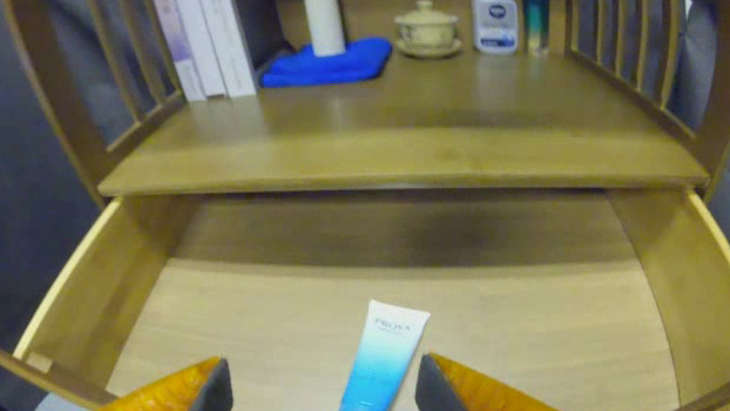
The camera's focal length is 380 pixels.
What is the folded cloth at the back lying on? The folded cloth is lying on the wooden tabletop.
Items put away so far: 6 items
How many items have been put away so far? 6 items
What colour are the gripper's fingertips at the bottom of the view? They are orange with dark grey or black parts.
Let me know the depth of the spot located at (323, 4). The spot located at (323, 4) appears at a camera distance of 41.4 cm.
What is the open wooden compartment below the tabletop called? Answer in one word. Drawer
